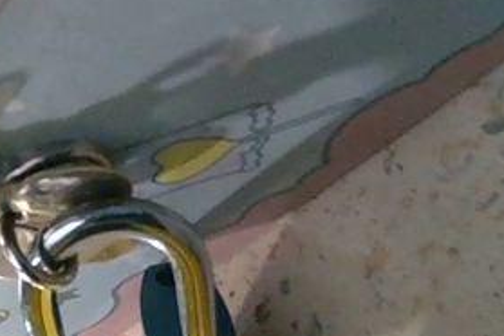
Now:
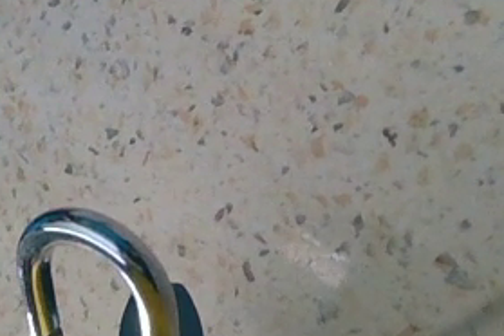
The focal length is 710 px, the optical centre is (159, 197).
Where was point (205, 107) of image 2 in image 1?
out of view
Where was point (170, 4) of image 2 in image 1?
out of view
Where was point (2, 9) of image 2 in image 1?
out of view
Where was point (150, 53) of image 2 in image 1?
out of view
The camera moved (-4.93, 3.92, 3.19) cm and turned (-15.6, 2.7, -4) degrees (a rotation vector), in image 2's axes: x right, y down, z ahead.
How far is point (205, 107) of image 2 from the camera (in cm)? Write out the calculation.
Match in image 1: out of view, so can't triangulate
Estimated depth ≈ 13.3 cm
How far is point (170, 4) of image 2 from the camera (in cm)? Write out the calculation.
Match in image 1: out of view, so can't triangulate
Estimated depth ≈ 13.8 cm
